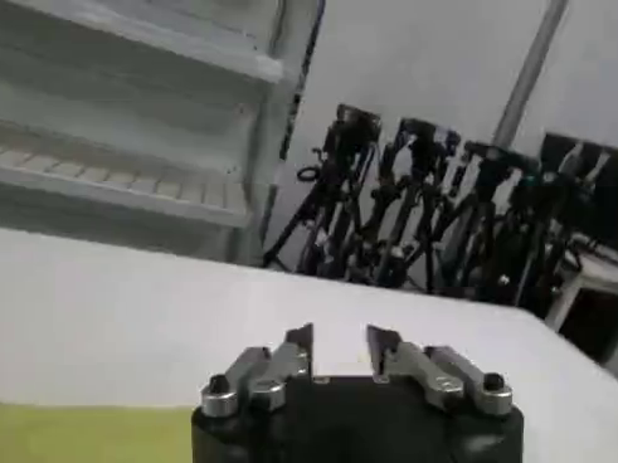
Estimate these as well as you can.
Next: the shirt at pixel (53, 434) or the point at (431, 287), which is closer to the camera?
the shirt at pixel (53, 434)

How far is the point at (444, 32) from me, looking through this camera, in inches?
62.5 in

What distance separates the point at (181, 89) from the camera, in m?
1.272 m

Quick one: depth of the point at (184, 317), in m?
0.463 m

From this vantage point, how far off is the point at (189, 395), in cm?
35.6 cm

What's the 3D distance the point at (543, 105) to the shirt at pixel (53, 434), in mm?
2065 mm

